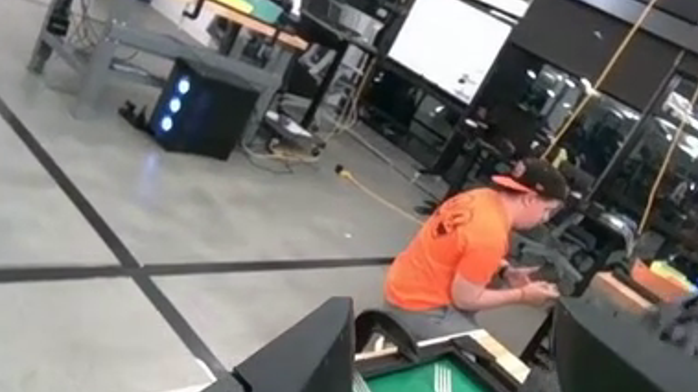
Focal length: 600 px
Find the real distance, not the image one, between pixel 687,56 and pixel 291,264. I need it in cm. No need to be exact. 366cm
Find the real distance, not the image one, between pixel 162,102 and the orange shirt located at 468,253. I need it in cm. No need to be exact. 208cm
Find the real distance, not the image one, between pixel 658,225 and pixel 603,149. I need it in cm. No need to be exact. 75cm
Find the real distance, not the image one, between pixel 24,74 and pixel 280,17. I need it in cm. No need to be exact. 142cm
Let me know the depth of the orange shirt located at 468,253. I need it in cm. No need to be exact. 215cm
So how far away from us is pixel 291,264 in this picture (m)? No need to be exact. 2.88m
